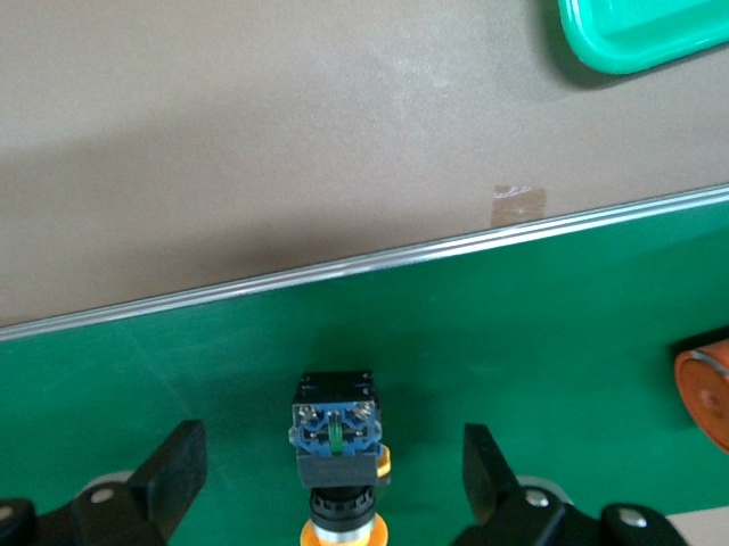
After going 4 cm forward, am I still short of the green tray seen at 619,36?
yep
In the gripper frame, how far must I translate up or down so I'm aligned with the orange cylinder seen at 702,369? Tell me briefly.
2.1 cm up.
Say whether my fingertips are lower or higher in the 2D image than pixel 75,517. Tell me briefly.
The fingertips are higher in the 2D image.
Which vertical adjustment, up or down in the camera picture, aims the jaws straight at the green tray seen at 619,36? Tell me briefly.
Direction: up.
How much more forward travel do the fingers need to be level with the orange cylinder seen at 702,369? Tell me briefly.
About 1.1 cm, forward only.
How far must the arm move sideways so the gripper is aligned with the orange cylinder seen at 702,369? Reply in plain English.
14.4 cm to the right to line up with the orange cylinder seen at 702,369.
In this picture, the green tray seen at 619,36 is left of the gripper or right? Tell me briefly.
The green tray seen at 619,36? right.
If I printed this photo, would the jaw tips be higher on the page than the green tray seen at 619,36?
Nope.
